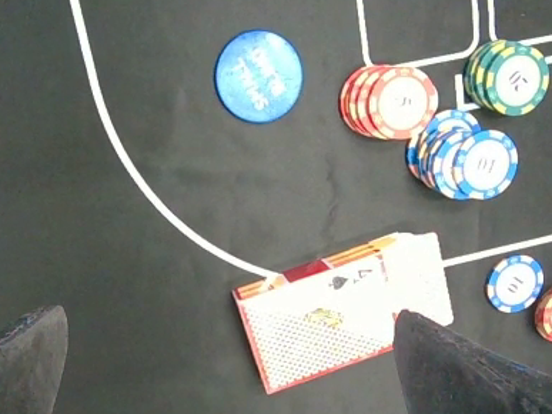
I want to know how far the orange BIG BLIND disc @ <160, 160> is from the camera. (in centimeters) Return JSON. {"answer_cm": null}
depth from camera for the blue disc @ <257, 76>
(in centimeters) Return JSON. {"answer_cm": 31.5}
